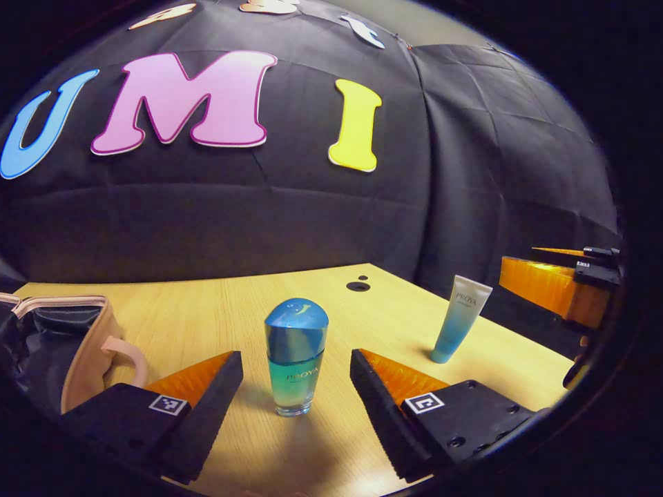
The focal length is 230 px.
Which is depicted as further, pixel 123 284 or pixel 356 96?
pixel 356 96

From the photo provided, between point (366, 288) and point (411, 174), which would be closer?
point (366, 288)

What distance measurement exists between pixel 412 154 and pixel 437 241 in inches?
13.62

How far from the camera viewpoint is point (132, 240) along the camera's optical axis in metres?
0.315

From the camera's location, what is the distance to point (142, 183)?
0.957 ft

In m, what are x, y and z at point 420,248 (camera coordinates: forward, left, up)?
(0.759, -0.324, 0.000)

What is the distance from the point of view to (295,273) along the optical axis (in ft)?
1.806

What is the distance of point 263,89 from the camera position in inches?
13.57

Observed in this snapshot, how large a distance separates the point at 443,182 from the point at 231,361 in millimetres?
812

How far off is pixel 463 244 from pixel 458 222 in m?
0.083

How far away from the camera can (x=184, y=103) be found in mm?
268

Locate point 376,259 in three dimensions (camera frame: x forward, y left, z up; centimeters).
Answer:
(66.3, -13.6, -3.6)

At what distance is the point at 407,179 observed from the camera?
2.073 feet

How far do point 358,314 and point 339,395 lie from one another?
199mm

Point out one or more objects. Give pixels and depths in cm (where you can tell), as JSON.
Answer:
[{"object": "open pink suitcase", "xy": [85, 345]}, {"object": "pale blue tube", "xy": [461, 317], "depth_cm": 21.9}, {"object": "glass bottle", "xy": [296, 331]}, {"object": "wooden table", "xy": [213, 310], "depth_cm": 33.4}]

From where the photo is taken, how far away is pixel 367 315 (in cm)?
39.1

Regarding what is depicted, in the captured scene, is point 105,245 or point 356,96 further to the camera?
point 356,96

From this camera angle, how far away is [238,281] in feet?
1.527
